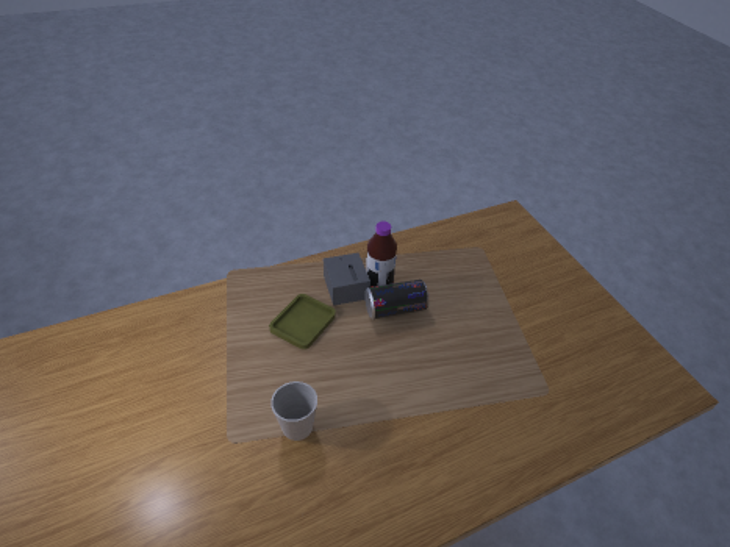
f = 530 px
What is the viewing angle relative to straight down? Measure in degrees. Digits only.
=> 45
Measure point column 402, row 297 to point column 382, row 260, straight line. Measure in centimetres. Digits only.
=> 9
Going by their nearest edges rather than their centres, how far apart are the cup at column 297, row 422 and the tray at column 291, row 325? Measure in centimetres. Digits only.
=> 14
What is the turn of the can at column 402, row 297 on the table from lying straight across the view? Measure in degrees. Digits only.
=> 14
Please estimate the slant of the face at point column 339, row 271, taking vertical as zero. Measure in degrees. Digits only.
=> 89
